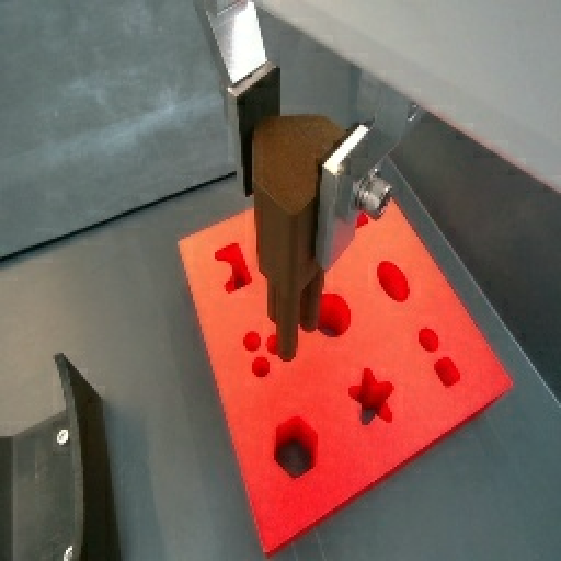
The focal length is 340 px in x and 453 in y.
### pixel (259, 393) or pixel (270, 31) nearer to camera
Pixel (259, 393)

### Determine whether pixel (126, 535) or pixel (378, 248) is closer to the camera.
Pixel (126, 535)

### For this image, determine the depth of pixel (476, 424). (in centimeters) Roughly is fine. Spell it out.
Thirty-two centimetres

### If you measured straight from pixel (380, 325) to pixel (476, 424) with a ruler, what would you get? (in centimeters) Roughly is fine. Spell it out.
Twelve centimetres

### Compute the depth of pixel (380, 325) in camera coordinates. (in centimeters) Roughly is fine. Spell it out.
Thirty-one centimetres

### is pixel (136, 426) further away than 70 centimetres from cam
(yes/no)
No

